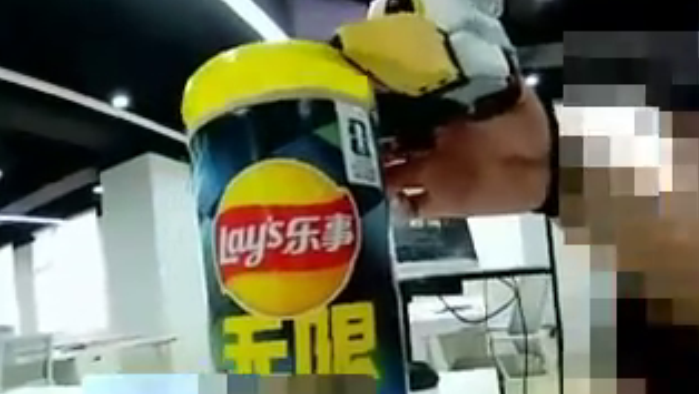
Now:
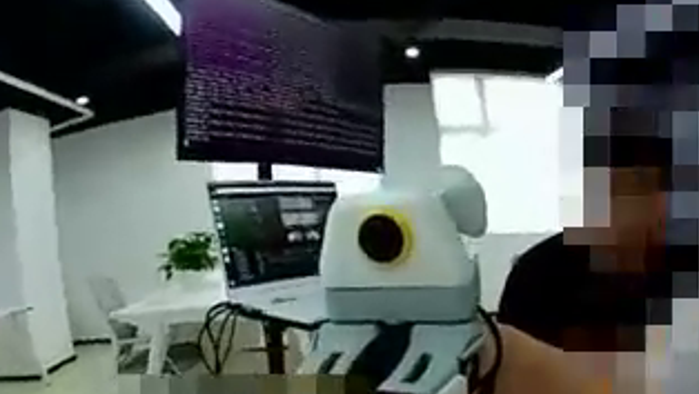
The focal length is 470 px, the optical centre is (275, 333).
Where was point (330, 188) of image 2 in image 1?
hidden
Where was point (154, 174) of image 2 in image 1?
hidden
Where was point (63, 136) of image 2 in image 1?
hidden
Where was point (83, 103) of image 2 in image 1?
hidden
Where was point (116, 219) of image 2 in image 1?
hidden
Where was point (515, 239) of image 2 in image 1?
hidden
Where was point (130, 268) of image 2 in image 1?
hidden
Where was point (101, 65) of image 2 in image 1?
hidden
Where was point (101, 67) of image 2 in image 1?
hidden
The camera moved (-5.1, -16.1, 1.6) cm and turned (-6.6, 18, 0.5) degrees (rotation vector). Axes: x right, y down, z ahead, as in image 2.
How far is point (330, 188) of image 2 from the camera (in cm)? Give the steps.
Match in image 1: hidden, so can't triangulate
Depth: about 108.6 cm
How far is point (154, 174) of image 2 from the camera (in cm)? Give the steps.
Match in image 1: hidden, so can't triangulate
Depth: about 455.3 cm
